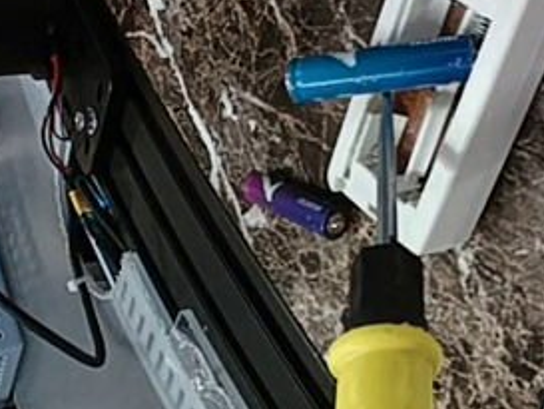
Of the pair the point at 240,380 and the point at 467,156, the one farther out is the point at 240,380.
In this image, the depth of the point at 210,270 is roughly 27.3 cm.
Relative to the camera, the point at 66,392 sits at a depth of 48.6 cm.
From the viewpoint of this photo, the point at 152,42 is 29.0 cm away.
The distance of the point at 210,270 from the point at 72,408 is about 27.3 cm.
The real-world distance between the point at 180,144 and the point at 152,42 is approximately 4.8 cm.
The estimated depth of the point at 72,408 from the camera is 48.1 cm.
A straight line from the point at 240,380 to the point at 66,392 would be 26.9 cm long.
